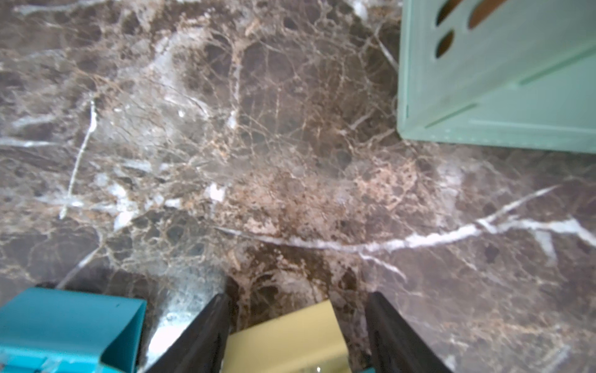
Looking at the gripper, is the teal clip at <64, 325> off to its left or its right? left
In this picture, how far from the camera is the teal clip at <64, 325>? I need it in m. around 0.081m
